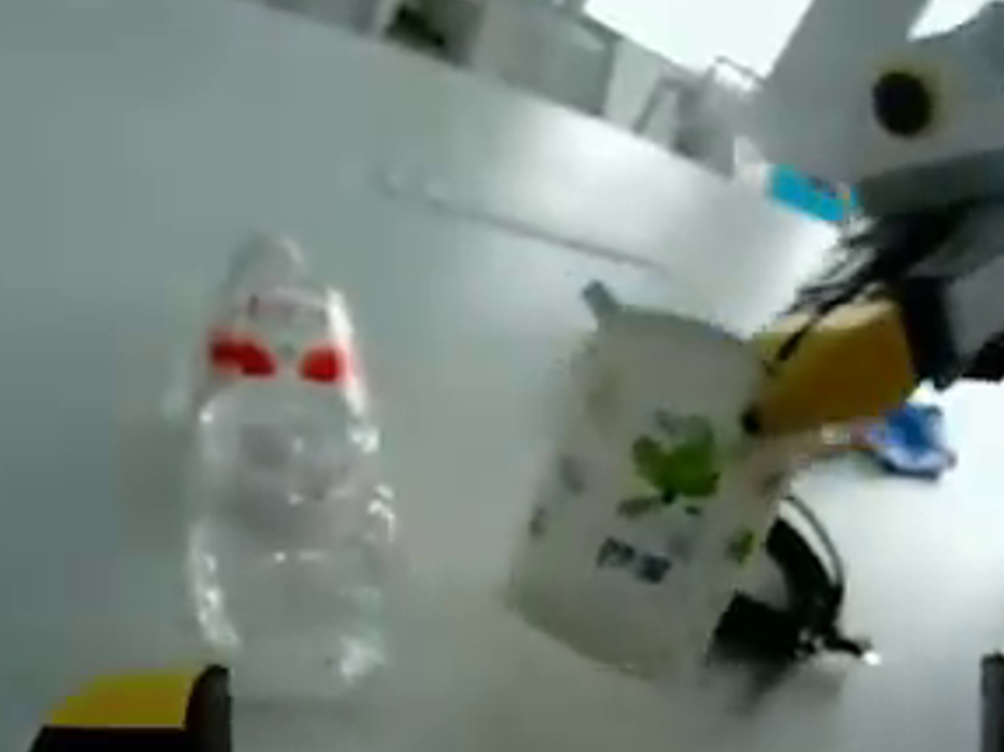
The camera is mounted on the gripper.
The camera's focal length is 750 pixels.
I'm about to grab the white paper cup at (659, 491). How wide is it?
0.059 meters
